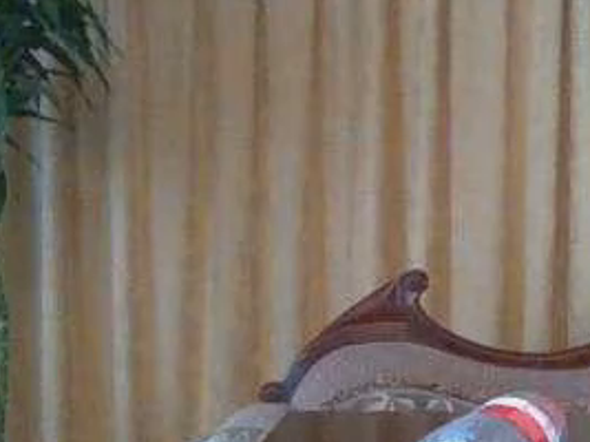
<question>What is the distance between the camera and the surface at column 1, row 297? Report lengths in m.</question>
<answer>2.04 m.</answer>
<question>What depth does the camera see the surface at column 93, row 372 at? Report lengths in m.</question>
<answer>2.58 m.</answer>
<question>Along the viewing direction, how far away is the surface at column 513, row 268? Report lengths in m.</question>
<answer>2.43 m.</answer>
<question>Range to the surface at column 87, row 155? Report lengths in m.</question>
<answer>2.61 m.</answer>
<question>What's the range from the camera to the surface at column 255, row 144? Report lengths in m.</question>
<answer>2.55 m.</answer>
<question>In the actual world, the surface at column 365, row 51 is how far from the surface at column 387, row 43? Report lengths in m.</question>
<answer>0.07 m.</answer>
<question>Tell me the distance from the viewpoint to the surface at column 387, row 43. Report lengths in m.</question>
<answer>2.50 m.</answer>
